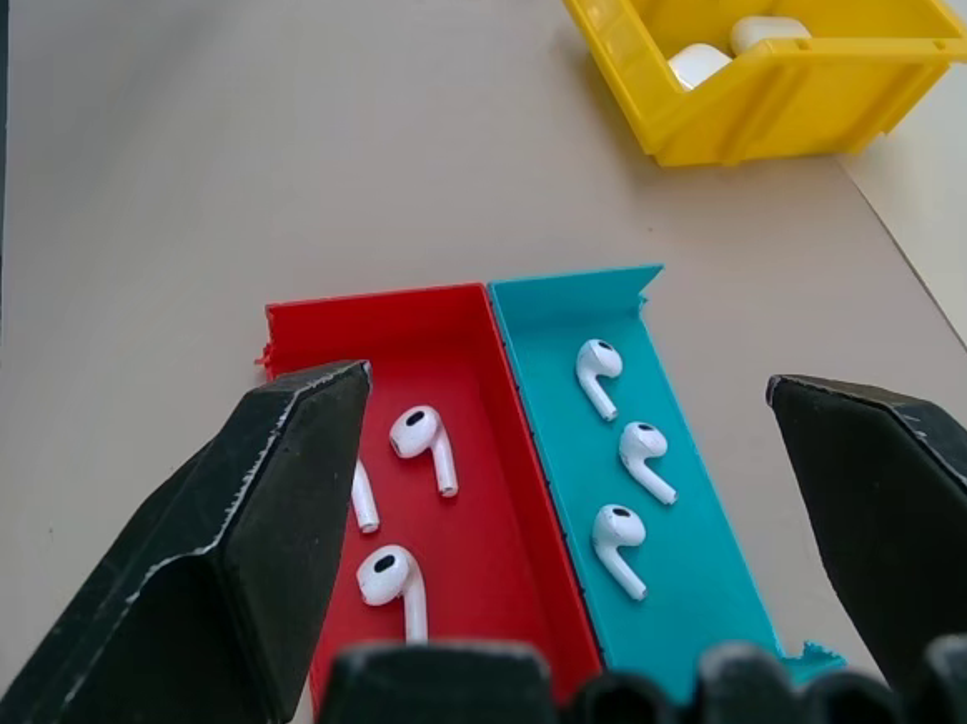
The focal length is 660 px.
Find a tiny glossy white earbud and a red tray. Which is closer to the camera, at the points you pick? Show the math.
Tiny glossy white earbud: at (641, 441), depth ≈ 23.0 cm
Red tray: at (490, 553), depth ≈ 20.3 cm
Depths: 20.3 < 23.0
Closer to the camera: red tray
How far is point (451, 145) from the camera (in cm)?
29.3
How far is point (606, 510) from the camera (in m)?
0.214
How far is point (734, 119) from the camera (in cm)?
29.4
